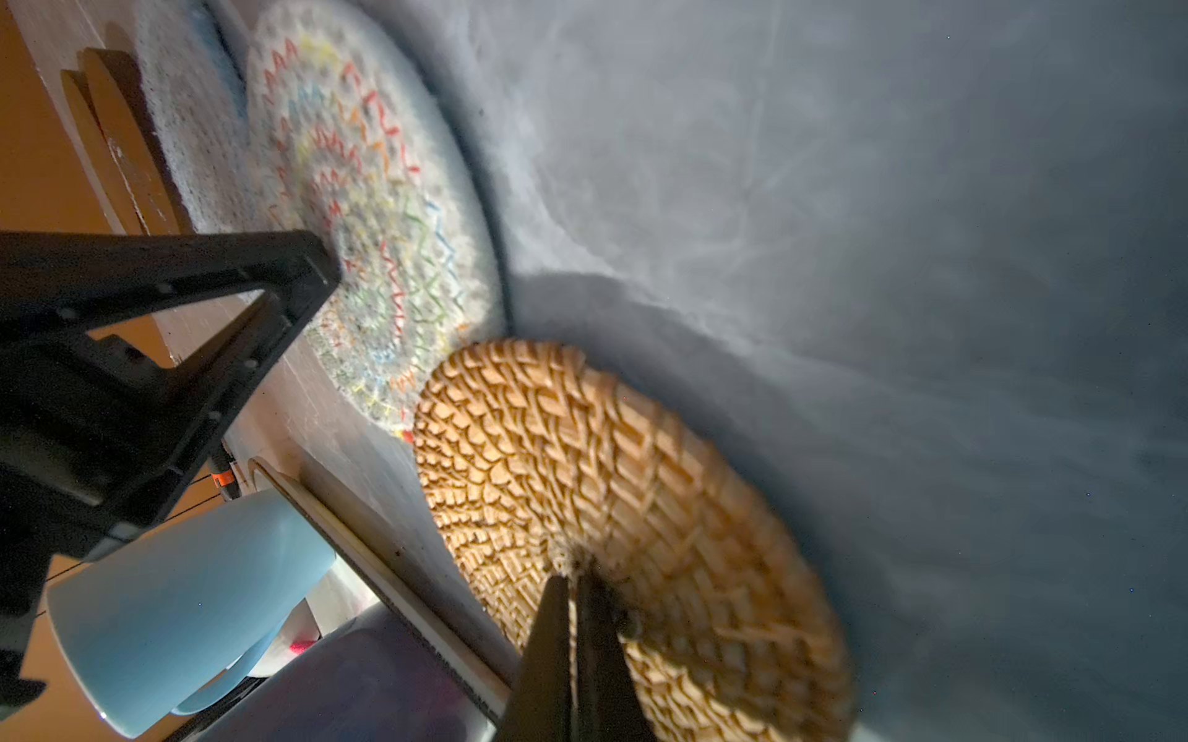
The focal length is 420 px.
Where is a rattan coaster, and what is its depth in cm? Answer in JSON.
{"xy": [578, 450], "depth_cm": 7.5}
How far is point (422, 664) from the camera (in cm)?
16.6
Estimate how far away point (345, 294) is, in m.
0.12
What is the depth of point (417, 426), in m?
0.11
